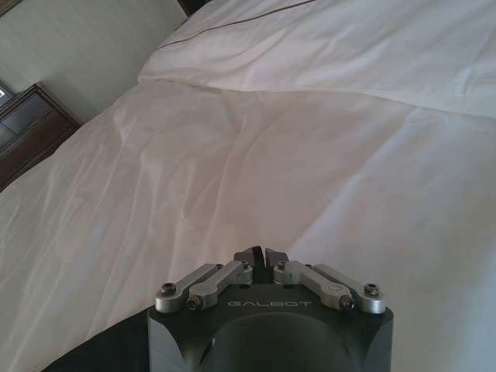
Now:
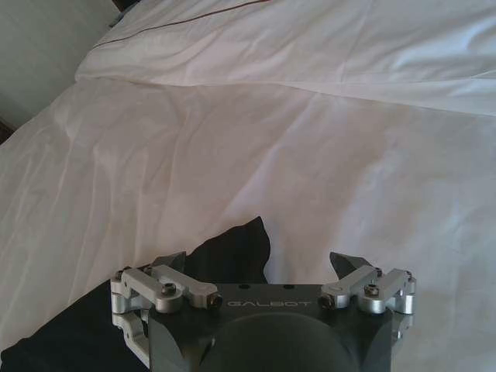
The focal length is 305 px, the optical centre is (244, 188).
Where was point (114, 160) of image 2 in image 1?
[159, 168]
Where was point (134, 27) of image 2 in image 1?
[197, 28]
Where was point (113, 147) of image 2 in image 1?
[161, 154]
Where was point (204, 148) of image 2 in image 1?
[260, 167]
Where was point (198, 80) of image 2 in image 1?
[260, 85]
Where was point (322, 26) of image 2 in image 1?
[433, 17]
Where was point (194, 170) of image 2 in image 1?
[246, 194]
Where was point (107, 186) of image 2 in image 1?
[148, 198]
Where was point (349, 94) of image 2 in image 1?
[471, 110]
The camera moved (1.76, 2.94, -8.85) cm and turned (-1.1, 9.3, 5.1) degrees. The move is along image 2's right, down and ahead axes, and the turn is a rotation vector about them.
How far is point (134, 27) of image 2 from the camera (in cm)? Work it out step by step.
Same point in image 1: (197, 28)
Lens distortion: small
Corrected for the turn = (197, 28) rotated by (1.1, -9.3, -5.1) degrees = (128, 21)
Shift in x = 128 - 134 = -6 px, too small to triangulate
Depth: about 95.7 cm
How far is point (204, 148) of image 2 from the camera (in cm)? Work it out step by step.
Same point in image 1: (260, 167)
Lens distortion: small
Corrected for the turn = (260, 167) rotated by (1.1, -9.3, -5.1) degrees = (208, 162)
Shift in y = 162 - 148 = 14 px
Pixels from centre = 162 - 188 = -26 px
Depth = (focal length * move down - pixels from centre * move ahead) / shift = (305 * 2.94 - (-26) * (-8.85)) / 14 = (896.7 - 230.1) / 14 = 666.6 / 14 = 47.6 cm
